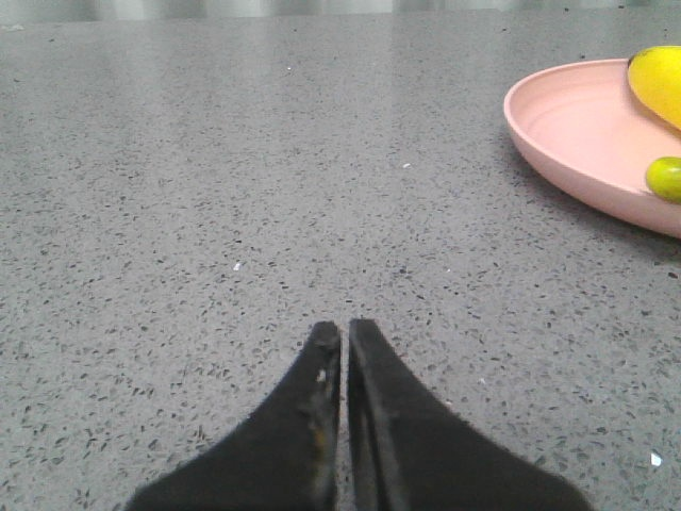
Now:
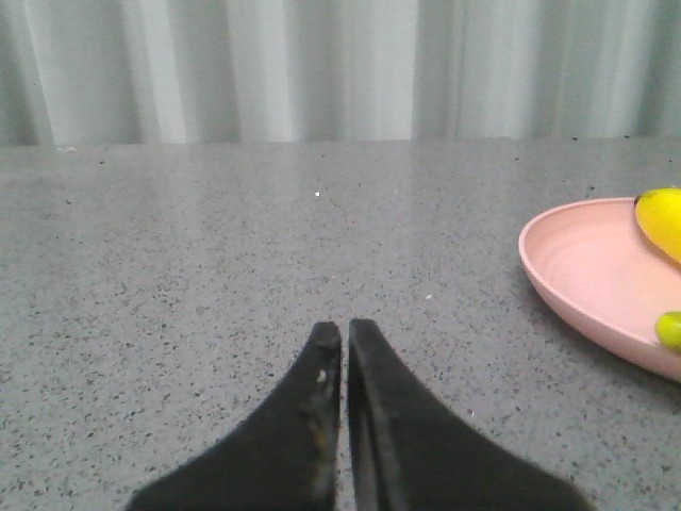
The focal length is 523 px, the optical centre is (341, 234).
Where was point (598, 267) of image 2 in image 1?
[585, 131]
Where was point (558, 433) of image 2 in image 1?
[536, 286]
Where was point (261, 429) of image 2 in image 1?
on the gripper
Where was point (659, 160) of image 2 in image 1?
[653, 29]
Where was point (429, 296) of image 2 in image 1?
[407, 164]
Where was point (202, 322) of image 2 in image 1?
[164, 193]
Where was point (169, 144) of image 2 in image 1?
[126, 20]
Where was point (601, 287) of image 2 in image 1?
[588, 150]
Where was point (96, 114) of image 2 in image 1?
out of view
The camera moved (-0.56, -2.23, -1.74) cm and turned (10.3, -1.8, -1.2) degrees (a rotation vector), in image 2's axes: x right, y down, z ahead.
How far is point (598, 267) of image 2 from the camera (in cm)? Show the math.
Same point in image 1: (585, 131)
Lens distortion: small
With the camera's turn undone = (585, 131) rotated by (-10.3, 1.8, 1.2) degrees = (602, 231)
Shift in y = 231 - 267 = -36 px
Pixels from centre = 231 - 234 = -3 px
Depth = (focal length * move down - pixels from centre * move ahead) / shift = (523 * (-2.23) - (-3) * (-1.74)) / (-36) = (-1166.29 - 5.22) / (-36) = -1171.51 / (-36) = 32.5 cm
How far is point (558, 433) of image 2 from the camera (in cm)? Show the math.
Same point in image 1: (536, 286)
Lens distortion: small
With the camera's turn undone = (536, 286) rotated by (-10.3, 1.8, 1.2) degrees = (560, 390)
Shift in y = 390 - 433 = -43 px
Pixels from centre = 390 - 234 = 156 px
Depth = (focal length * move down - pixels from centre * move ahead) / shift = (523 * (-2.23) - 156 * (-1.74)) / (-43) = (-1166.29 - (-271.44)) / (-43) = -894.85 / (-43) = 20.8 cm
